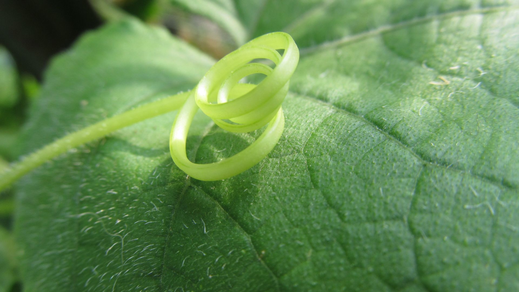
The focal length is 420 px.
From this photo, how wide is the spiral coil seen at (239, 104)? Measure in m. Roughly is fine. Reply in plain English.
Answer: The width of the spiral coil seen at (239, 104) is 0.01 m.
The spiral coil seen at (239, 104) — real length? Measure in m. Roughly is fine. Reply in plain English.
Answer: In the real world, the longest dimension of the spiral coil seen at (239, 104) is about 0.02 m.
